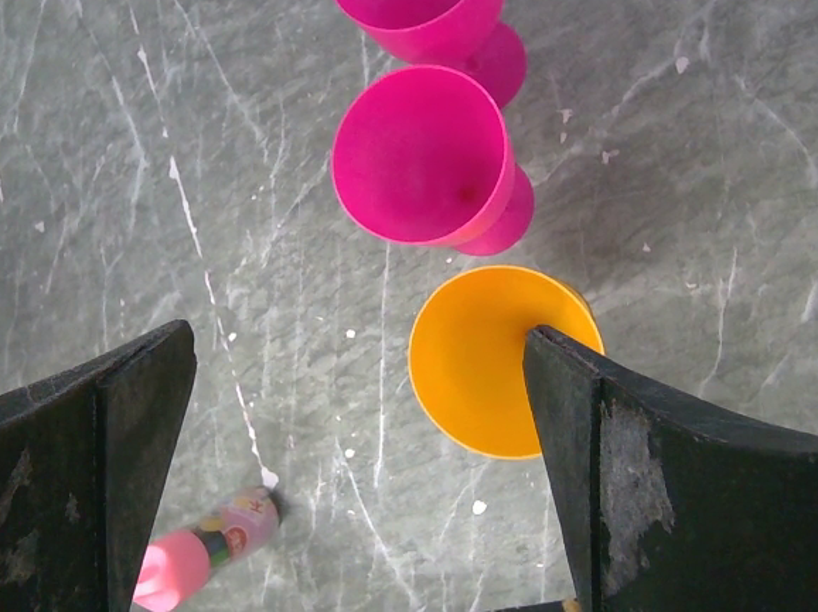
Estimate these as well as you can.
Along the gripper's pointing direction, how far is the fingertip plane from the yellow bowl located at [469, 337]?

Still 6.9 centimetres.

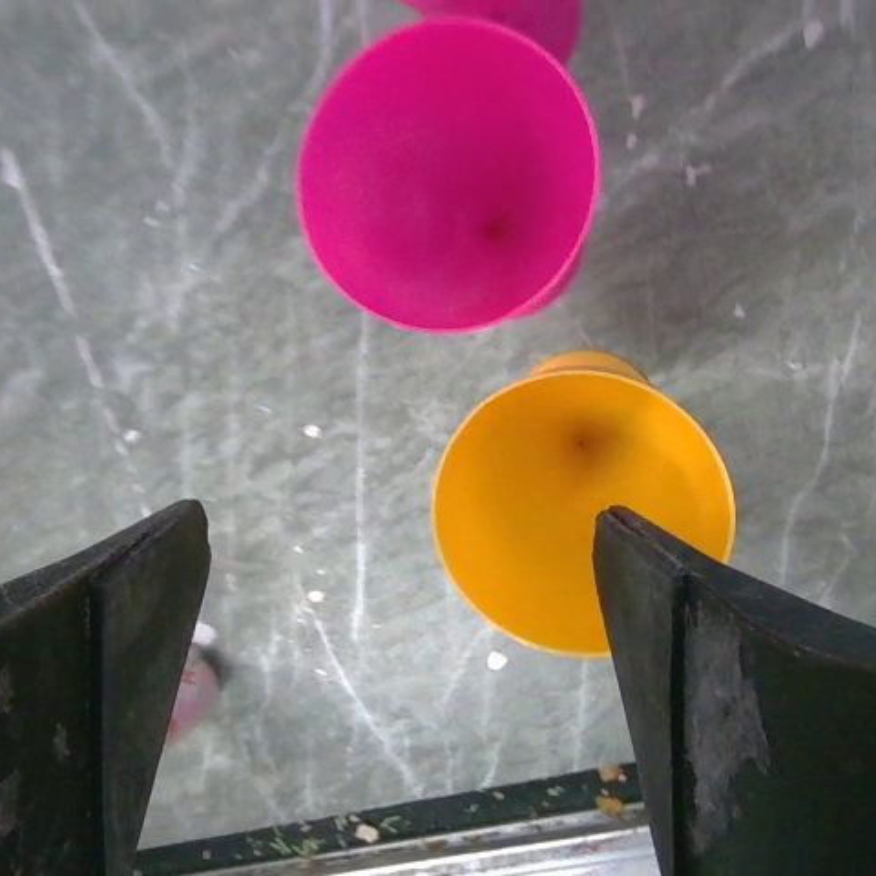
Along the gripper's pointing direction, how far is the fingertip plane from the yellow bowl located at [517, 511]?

Still 5.1 centimetres.

